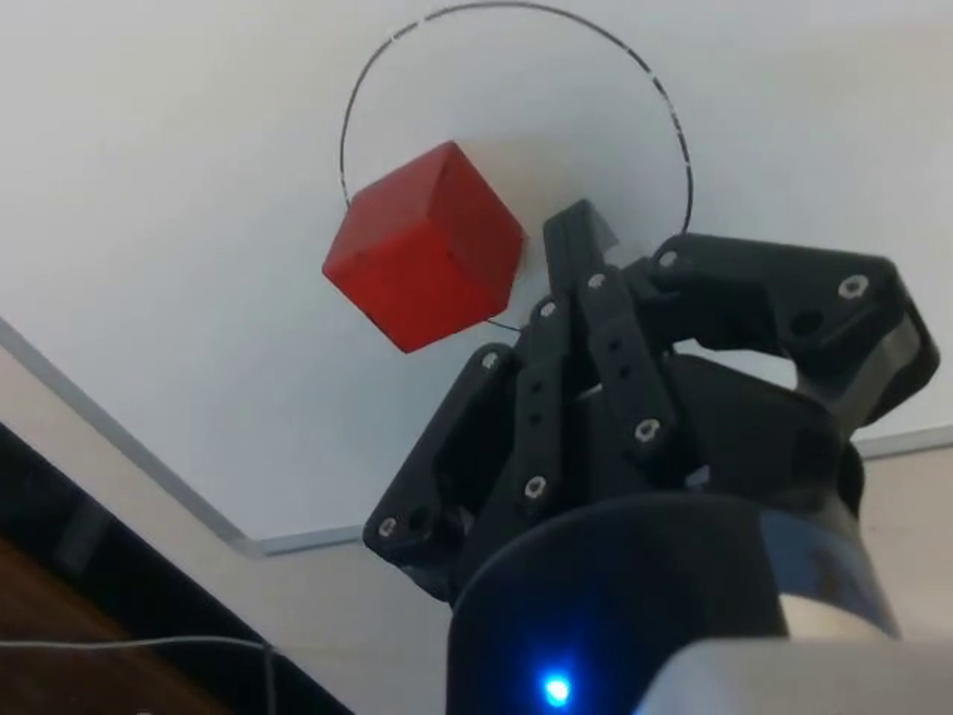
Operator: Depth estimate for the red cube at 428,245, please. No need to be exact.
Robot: Its depth is about 304 mm.
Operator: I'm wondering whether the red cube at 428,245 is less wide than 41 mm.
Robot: no
